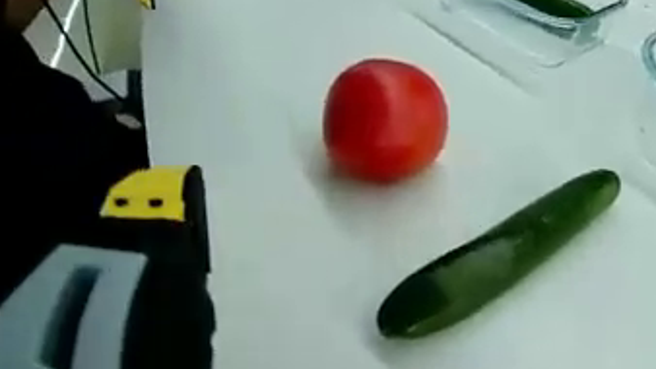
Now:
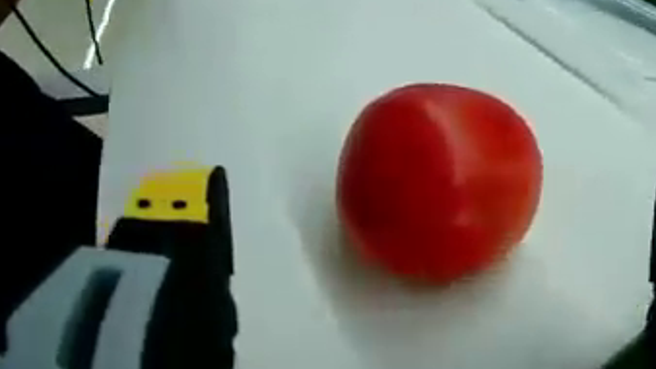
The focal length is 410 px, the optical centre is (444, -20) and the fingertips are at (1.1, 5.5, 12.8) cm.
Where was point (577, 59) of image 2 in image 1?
[489, 53]
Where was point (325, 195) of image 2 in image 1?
[313, 135]
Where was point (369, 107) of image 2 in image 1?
[342, 76]
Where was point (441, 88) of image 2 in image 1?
[387, 62]
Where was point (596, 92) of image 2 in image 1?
[503, 76]
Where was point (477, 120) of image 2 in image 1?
[409, 83]
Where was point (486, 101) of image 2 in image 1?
[414, 72]
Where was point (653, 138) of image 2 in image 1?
[547, 109]
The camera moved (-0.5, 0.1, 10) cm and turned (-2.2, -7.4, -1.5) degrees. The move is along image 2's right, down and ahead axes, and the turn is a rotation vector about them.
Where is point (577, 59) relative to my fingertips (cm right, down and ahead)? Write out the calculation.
Match in image 1: (489, 53)
Lens distortion: too large to triangulate
Depth by eye ≈ 27.8 cm
Right of the camera ≈ 9.4 cm
Down from the camera ≈ 5.6 cm
Offset = (right, down, depth) - fingertips = (9.4, 5.6, 27.8) - (1.1, 5.5, 12.8) = (8.3, 0.1, 15.0) cm
If I closed now, would that point be between the fingertips? no
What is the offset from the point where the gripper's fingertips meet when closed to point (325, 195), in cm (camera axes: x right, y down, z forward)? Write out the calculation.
Match in image 1: (313, 135)
Lens distortion: too large to triangulate
Depth by eye ≈ 15.6 cm
Right of the camera ≈ -5.2 cm
Down from the camera ≈ 9.4 cm
Offset = (right, down, depth) - fingertips = (-5.2, 9.4, 15.6) - (1.1, 5.5, 12.8) = (-6.3, 3.9, 2.8) cm
If I closed now, would that point be between the fingertips? no
